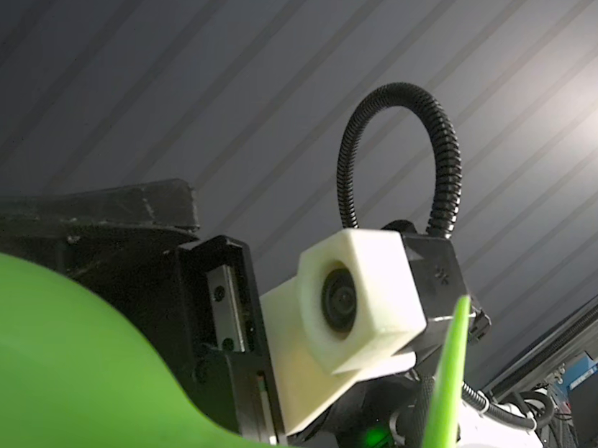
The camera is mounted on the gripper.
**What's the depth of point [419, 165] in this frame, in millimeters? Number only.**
637

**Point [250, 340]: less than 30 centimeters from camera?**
yep

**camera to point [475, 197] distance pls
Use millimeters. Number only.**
649

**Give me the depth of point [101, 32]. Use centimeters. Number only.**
60.7

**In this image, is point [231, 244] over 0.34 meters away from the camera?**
nope

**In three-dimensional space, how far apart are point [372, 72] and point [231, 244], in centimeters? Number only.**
45.4

